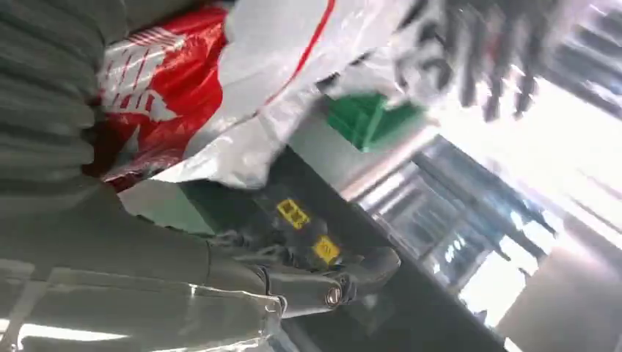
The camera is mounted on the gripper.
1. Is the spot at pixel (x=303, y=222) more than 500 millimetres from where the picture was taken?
no
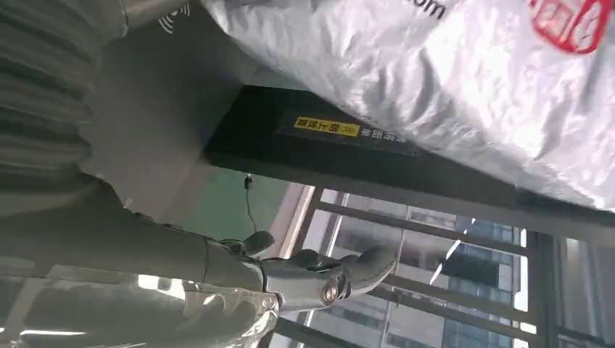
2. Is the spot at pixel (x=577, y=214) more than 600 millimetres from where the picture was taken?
no
